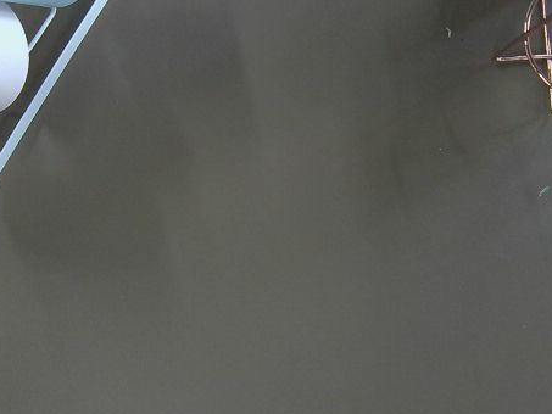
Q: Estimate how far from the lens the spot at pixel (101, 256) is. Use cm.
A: Depth: 42.0cm.
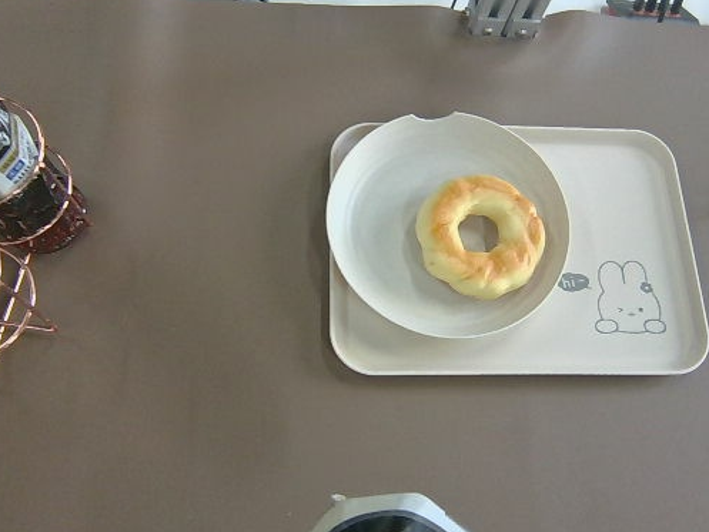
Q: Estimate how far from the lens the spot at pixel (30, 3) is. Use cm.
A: Depth: 60.4cm.
